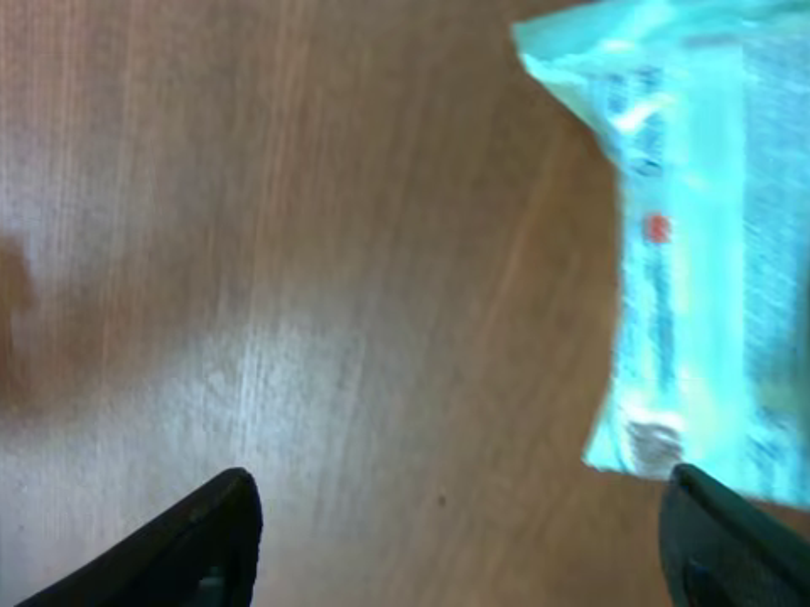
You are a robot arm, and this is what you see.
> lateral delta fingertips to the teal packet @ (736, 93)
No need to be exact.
The sideways correction needed to align the end effector with the teal packet @ (736, 93) is 5 cm right.
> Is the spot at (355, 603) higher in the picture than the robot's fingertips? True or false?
False.
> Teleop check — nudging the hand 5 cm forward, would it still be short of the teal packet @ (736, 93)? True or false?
false
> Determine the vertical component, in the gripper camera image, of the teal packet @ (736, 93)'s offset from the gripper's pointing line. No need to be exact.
From the hand camera's perspective, the teal packet @ (736, 93) is offset from the gripper centerline by 6 cm up.
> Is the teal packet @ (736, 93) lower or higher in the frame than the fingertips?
The teal packet @ (736, 93) is higher in the frame.
